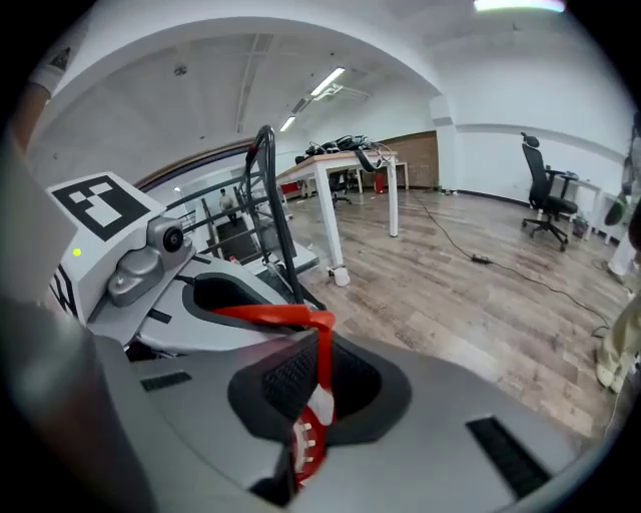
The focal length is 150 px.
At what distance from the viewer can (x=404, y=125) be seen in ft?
9.23

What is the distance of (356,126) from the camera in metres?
3.86

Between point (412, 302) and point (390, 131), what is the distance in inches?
179.63

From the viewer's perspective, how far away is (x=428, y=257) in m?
1.00

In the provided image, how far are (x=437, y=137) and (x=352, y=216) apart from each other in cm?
285.1

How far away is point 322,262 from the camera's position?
1.29 m

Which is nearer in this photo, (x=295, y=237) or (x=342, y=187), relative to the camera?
(x=295, y=237)

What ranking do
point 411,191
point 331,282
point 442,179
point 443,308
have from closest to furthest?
point 443,308
point 331,282
point 442,179
point 411,191

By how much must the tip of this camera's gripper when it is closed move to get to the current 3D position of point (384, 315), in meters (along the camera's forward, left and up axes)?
(0.591, -0.309, -0.244)

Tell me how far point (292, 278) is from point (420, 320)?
0.62 metres

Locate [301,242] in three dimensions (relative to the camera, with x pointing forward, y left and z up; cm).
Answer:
(178.3, 26.0, 15.4)

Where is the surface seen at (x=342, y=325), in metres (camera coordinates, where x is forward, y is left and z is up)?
(0.706, -0.091, -0.344)

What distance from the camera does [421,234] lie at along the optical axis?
1.32 metres

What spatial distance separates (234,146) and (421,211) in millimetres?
2300

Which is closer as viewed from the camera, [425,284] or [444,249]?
[425,284]

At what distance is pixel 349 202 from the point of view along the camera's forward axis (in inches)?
127.07

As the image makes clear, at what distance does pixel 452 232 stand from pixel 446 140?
2.77m

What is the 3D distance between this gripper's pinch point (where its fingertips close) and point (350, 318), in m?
0.69

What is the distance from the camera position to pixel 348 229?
1.83 meters

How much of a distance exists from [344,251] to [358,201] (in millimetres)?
2264

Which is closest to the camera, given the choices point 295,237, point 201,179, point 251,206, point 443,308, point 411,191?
point 443,308

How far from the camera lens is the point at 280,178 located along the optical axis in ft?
3.95

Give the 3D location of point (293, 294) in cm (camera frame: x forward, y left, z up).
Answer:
(53.1, 10.8, -13.9)

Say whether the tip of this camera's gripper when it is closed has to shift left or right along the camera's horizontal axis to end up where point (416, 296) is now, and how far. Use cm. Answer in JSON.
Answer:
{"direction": "right", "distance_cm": 51.7}

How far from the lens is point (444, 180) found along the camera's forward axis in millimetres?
2677

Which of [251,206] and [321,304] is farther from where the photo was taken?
[251,206]

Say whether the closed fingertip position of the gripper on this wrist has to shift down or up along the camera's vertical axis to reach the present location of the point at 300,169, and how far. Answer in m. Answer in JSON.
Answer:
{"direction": "up", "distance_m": 0.615}
